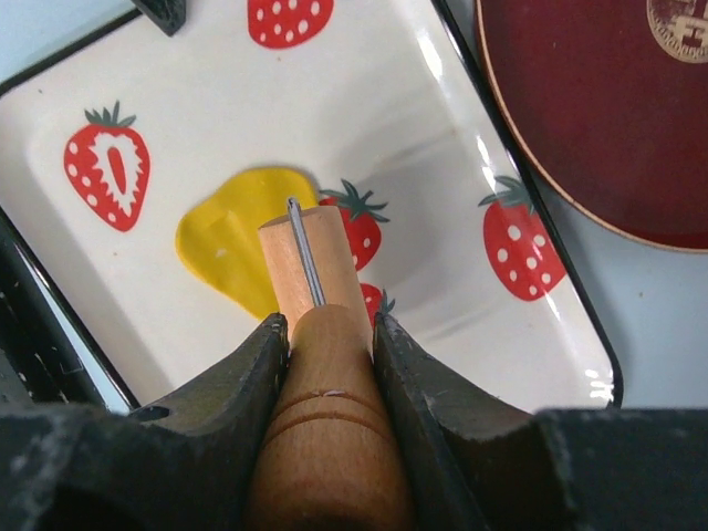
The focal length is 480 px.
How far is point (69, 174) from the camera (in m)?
0.263
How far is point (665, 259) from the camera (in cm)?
30.9
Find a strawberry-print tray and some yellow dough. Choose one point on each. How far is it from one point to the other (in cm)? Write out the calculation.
Strawberry-print tray: at (323, 87), depth: about 27.1 cm
Yellow dough: at (219, 249), depth: about 27.3 cm
Offset in the image plane: about 11.0 cm
Depth offset = 27.3 - 27.1 = 0.2 cm
Straight-line distance = sqrt(offset in the image plane^2 + depth offset^2) = sqrt(11.0^2 + 0.2^2) = 11.0 cm
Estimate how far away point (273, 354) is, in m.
0.105
